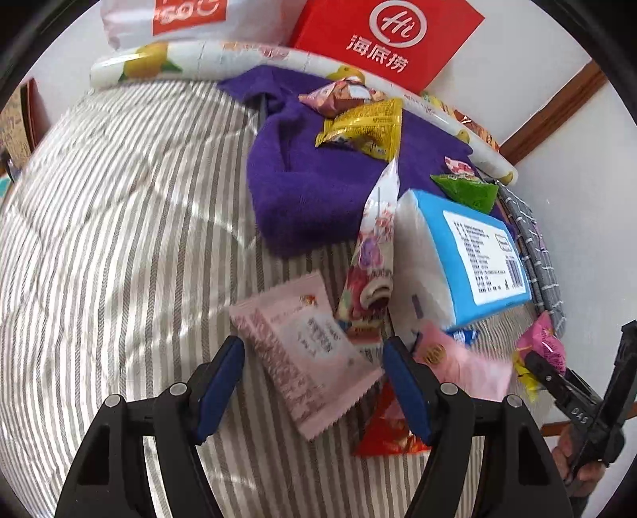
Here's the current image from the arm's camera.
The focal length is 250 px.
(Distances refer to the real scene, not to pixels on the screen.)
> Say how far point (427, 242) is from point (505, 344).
Estimated: 0.202 m.
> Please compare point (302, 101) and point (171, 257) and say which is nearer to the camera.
Point (171, 257), it seems.
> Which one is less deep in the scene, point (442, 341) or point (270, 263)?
Point (442, 341), by the look of it.
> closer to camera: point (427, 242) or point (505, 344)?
Point (427, 242), by the look of it.
